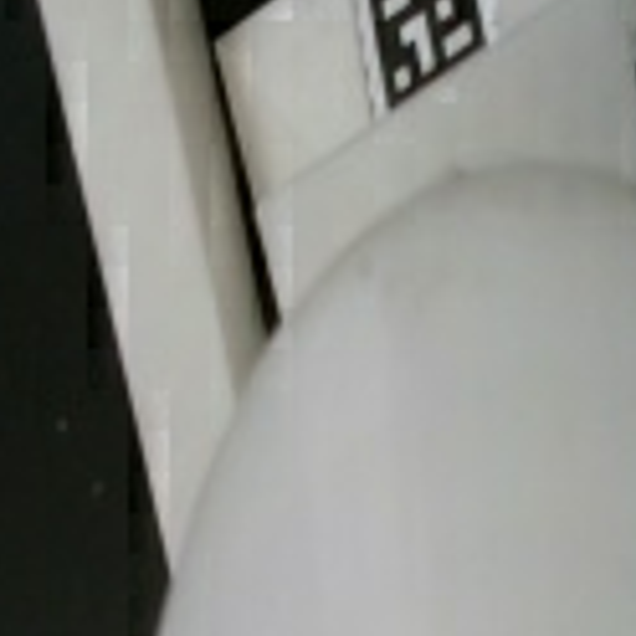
How far off is point (x=300, y=135) from whoever took this picture? A rough figure will do. Spell it out. Answer: seventeen centimetres
Guess how far point (x=79, y=84) is from the lens. A rough figure will do. Spell it out. Answer: fifteen centimetres
How far off is point (x=53, y=494) from whoever took this picture? A rough figure will do. Spell it out. Answer: twenty centimetres
Can you tell how far point (x=197, y=356) is from the camera? A rough figure will do. Spell it out. Answer: sixteen centimetres
From the camera, how far is point (x=17, y=320)? A rough figure will do. Spell it out. Answer: nineteen centimetres
How far away does point (x=58, y=12) sit from the point where this was shot? A rough figure will do. Spell it out. Answer: fifteen centimetres
